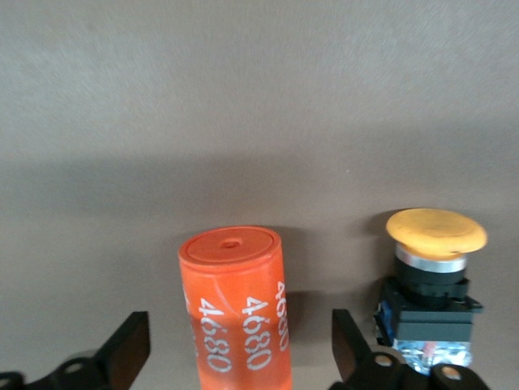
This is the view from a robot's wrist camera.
If the yellow button @ (433, 233) gets towed away from the middle of the image, which side goes first, left or right?
right
To shift a digital zoom from framing the yellow button @ (433, 233) to framing the orange cylinder @ (231, 266), which horizontal direction must the view pan in the image, right or left?
left
